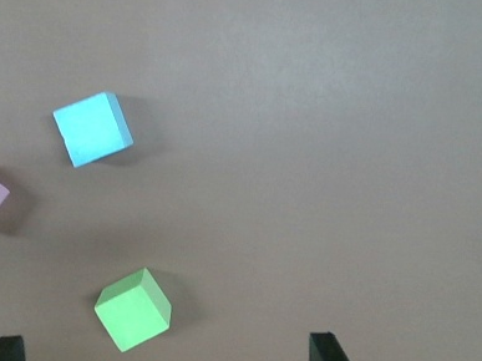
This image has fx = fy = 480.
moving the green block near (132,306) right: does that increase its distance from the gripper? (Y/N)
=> N
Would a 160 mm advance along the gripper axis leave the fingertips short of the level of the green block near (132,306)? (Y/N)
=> Y
